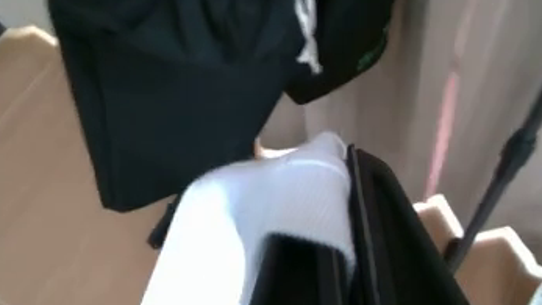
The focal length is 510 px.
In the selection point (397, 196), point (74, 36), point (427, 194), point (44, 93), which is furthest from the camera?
point (44, 93)

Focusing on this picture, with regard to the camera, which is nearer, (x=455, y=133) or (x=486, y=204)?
(x=486, y=204)

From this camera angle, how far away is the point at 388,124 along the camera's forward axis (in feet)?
3.687

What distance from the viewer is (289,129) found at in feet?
4.530

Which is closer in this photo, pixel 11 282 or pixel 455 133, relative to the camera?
pixel 455 133

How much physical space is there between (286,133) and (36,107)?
0.875 m

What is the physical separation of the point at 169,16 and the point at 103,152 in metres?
0.219

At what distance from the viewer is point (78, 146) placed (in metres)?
1.627

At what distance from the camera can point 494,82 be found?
35.17 inches

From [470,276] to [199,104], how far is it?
0.947 meters

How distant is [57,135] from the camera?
165.8cm

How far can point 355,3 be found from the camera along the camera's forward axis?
69.0 centimetres

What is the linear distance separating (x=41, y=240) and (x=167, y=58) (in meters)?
1.127

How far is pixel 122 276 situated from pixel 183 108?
0.902 meters

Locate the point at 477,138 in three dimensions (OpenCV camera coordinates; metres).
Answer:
(0.432, -0.030, 1.037)

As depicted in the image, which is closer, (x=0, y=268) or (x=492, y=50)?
(x=492, y=50)

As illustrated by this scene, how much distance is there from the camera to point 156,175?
0.715 metres

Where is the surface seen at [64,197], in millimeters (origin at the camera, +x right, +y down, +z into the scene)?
(-605, 136, 1538)

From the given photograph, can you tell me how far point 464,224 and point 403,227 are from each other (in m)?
1.304

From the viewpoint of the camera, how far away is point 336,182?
10.1 cm

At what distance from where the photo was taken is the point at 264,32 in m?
0.588

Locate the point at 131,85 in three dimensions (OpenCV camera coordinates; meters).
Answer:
(-0.152, -0.074, 0.579)

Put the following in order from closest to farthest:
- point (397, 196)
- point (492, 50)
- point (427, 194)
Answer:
point (397, 196), point (492, 50), point (427, 194)
